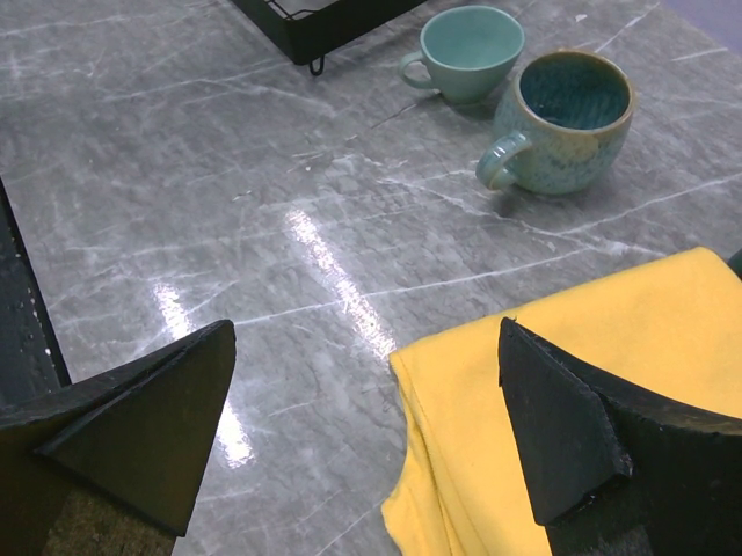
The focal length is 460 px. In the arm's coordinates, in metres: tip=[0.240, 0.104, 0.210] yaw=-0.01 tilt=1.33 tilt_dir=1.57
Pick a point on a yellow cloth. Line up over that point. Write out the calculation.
Yellow cloth: at (657, 323)
Where the gripper would land: (382, 423)
Offset right in the picture ≈ 0.195 m
Offset up in the picture ≈ 0.063 m
Picture right, in the arm's axes = (cos(yaw), sin(yaw)) = (cos(-0.01), sin(-0.01)) = (1.000, -0.010)
Picture up, in the arm's axes = (-sin(yaw), cos(yaw)) = (0.010, 1.000)
Move = offset right × picture right + offset up × picture up = 0.195 × (1.000, -0.010) + 0.063 × (0.010, 1.000) = (0.196, 0.061) m
Target = tip + move = (0.240, 0.104) + (0.196, 0.061) = (0.436, 0.165) m
Length of the move = √(0.196² + 0.061²) = 0.205 m
Lined up before moving (within 0.02 m)? 0.205 ≥ 0.02, so no
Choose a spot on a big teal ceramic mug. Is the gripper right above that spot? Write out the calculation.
Big teal ceramic mug: at (565, 110)
Where the gripper would land: (382, 423)
Offset right in the picture ≈ 0.166 m
Offset up in the picture ≈ 0.269 m
Picture right, in the arm's axes = (cos(yaw), sin(yaw)) = (cos(-0.01), sin(-0.01)) = (1.000, -0.010)
Picture up, in the arm's axes = (-sin(yaw), cos(yaw)) = (0.010, 1.000)
Move = offset right × picture right + offset up × picture up = 0.166 × (1.000, -0.010) + 0.269 × (0.010, 1.000) = (0.169, 0.267) m
Target = tip + move = (0.240, 0.104) + (0.169, 0.267) = (0.409, 0.371) m
Length of the move = √(0.169² + 0.267²) = 0.316 m
Lined up (within 0.02 m)? 0.316 ≥ 0.02, so no
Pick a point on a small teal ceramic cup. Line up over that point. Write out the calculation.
Small teal ceramic cup: at (470, 43)
Where the gripper would land: (382, 423)
Offset right in the picture ≈ 0.086 m
Offset up in the picture ≈ 0.356 m
Picture right, in the arm's axes = (cos(yaw), sin(yaw)) = (cos(-0.01), sin(-0.01)) = (1.000, -0.010)
Picture up, in the arm's axes = (-sin(yaw), cos(yaw)) = (0.010, 1.000)
Move = offset right × picture right + offset up × picture up = 0.086 × (1.000, -0.010) + 0.356 × (0.010, 1.000) = (0.090, 0.355) m
Target = tip + move = (0.240, 0.104) + (0.090, 0.355) = (0.330, 0.459) m
Length of the move = √(0.090² + 0.355²) = 0.366 m
Lined up before moving (within 0.02 m)? 0.366 ≥ 0.02, so no
